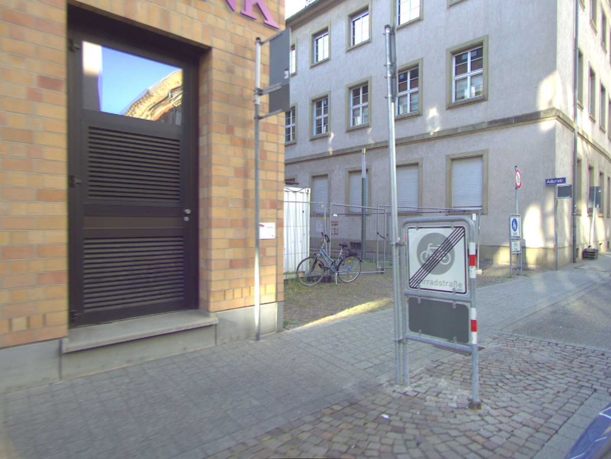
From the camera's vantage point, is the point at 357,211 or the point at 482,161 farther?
the point at 357,211

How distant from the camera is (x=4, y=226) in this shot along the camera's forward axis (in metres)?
3.34

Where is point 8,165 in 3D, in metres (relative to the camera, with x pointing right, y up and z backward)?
(-2.62, 0.55, -3.35)

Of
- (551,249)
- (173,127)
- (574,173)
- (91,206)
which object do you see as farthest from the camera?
(574,173)

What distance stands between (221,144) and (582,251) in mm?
16617

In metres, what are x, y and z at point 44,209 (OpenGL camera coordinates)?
(-2.43, 0.18, -3.54)

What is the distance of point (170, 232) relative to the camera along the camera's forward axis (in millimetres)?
4664

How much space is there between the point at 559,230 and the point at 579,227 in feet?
11.5

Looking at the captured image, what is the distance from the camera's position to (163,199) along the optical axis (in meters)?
4.61

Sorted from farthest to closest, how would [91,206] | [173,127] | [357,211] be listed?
[357,211] → [173,127] → [91,206]

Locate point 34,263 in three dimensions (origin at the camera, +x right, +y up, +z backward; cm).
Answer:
(-248, -30, -348)

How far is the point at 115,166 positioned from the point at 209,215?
1.16 meters

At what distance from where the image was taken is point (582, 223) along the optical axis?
1542cm

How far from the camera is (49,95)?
140 inches

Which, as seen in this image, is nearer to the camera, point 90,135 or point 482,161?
point 90,135

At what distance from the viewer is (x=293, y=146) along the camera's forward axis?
900 inches

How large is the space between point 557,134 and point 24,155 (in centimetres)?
1460

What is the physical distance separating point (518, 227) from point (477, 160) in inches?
173

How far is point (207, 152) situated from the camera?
15.6 ft

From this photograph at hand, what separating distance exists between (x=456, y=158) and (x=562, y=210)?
4.20 metres

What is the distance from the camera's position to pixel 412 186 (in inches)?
672

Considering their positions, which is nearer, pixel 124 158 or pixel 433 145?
pixel 124 158

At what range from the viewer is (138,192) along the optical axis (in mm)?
4404
